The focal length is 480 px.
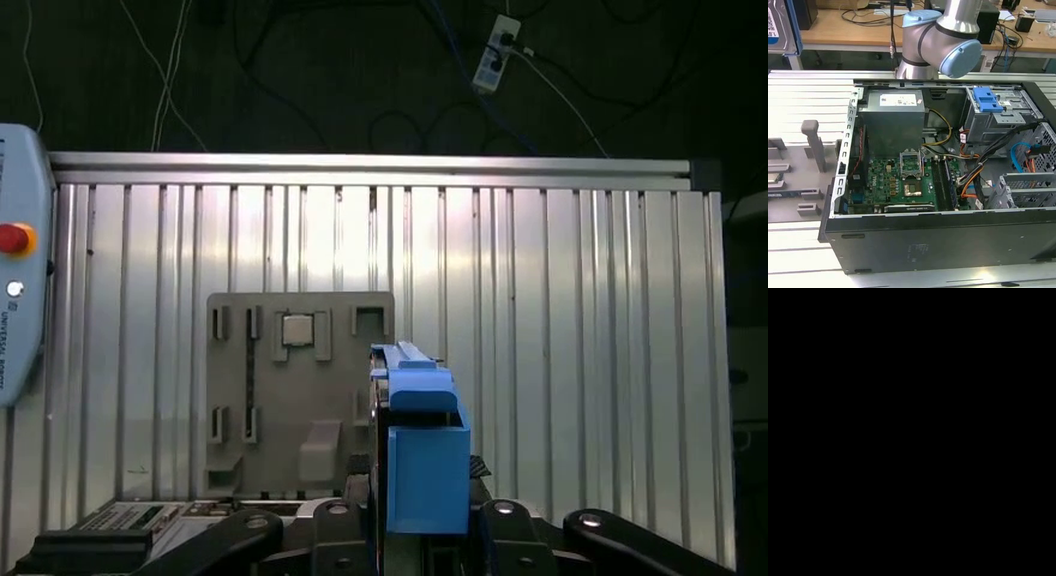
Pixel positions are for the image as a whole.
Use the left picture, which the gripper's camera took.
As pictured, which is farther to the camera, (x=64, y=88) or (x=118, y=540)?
(x=64, y=88)

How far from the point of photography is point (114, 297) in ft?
1.75

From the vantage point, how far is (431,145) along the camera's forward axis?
1.40 meters

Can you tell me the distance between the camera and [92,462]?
519 millimetres

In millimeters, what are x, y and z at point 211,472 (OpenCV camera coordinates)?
(-174, 185, 487)

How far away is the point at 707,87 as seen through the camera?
1.46 metres

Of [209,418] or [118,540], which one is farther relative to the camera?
[209,418]

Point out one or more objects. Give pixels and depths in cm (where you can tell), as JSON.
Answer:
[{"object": "red button", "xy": [15, 238]}, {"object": "blue rail", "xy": [423, 462], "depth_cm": 11.2}, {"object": "small square chip", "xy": [303, 332], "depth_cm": 52.1}]

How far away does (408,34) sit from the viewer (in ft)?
4.61

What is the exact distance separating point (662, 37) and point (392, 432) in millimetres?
1798

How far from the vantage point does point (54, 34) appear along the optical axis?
1.39m

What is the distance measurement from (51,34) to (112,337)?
1.36m

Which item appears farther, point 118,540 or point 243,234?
point 243,234

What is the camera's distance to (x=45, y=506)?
0.51 meters

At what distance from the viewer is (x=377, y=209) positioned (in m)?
0.55

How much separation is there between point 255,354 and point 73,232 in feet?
0.83

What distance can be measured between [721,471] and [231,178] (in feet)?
2.17

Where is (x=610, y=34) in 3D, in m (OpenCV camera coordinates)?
(0.705, -0.795, 1.444)
